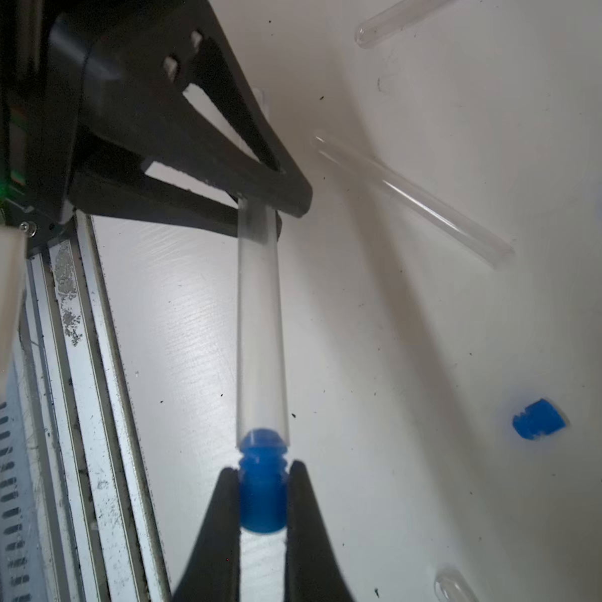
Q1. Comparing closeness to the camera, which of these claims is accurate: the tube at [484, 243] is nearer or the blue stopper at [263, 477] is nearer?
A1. The blue stopper is nearer

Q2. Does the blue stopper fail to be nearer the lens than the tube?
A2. No

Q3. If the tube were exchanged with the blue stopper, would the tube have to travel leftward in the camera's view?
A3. Yes

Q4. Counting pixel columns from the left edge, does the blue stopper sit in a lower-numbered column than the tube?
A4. Yes

